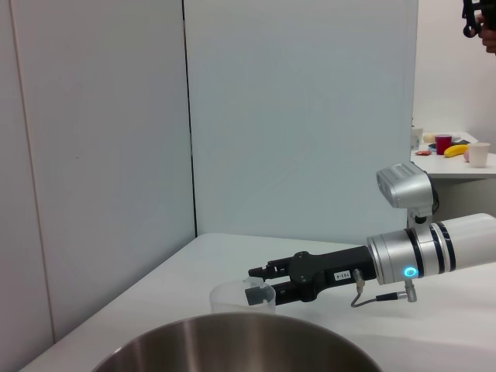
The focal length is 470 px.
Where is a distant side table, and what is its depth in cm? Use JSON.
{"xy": [452, 159], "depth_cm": 188.2}
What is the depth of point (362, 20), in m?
0.765
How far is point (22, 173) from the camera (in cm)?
51.5
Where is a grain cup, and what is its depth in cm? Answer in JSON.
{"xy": [236, 298], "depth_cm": 52.2}
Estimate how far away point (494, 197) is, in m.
1.690
